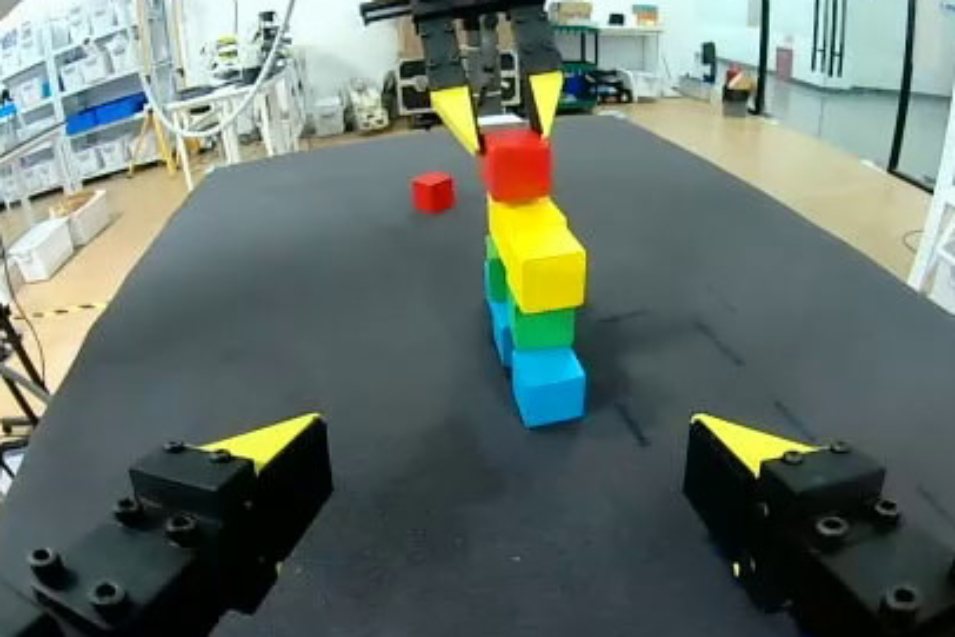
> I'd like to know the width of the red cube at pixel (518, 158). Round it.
4 centimeters
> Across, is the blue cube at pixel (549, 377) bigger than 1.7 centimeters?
Yes
